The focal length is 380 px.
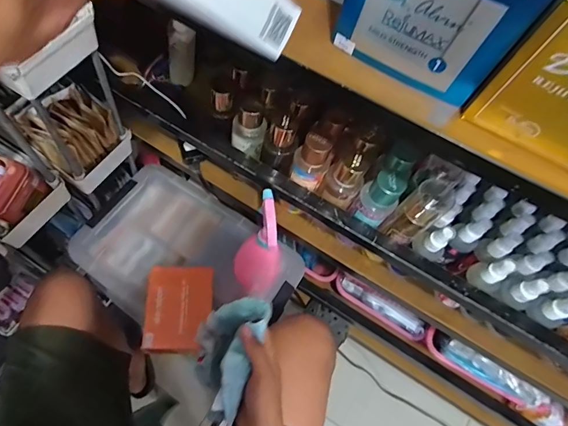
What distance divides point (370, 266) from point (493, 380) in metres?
0.297

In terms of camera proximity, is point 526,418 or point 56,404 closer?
point 56,404

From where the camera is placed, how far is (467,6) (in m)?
0.294

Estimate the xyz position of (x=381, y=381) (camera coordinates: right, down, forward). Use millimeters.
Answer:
(287, 512, 1199)

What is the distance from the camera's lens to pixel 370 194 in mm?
536

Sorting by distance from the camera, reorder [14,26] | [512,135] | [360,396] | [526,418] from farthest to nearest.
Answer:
[360,396], [526,418], [512,135], [14,26]

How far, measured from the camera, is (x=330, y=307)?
2.930ft

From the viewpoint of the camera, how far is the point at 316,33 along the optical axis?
0.380 meters

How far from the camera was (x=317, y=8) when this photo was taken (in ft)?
1.280

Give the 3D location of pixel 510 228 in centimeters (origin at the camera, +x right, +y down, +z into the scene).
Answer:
(30.6, 2.2, 56.6)

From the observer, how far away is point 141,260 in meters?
0.712

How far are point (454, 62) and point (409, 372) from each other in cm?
105.3

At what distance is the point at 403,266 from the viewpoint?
1.846 feet

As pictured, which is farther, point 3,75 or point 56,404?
point 56,404

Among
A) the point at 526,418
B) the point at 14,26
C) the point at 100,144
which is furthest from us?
the point at 526,418

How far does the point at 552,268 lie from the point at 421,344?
346 millimetres

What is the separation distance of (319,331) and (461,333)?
0.266 meters

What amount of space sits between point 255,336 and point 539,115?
0.325 metres

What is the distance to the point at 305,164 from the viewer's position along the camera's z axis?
1.866ft

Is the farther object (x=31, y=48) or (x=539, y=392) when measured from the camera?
(x=539, y=392)

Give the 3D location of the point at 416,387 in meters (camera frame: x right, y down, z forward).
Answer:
(0.369, 0.500, 1.145)

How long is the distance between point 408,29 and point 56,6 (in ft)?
0.868

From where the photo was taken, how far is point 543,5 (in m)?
0.273
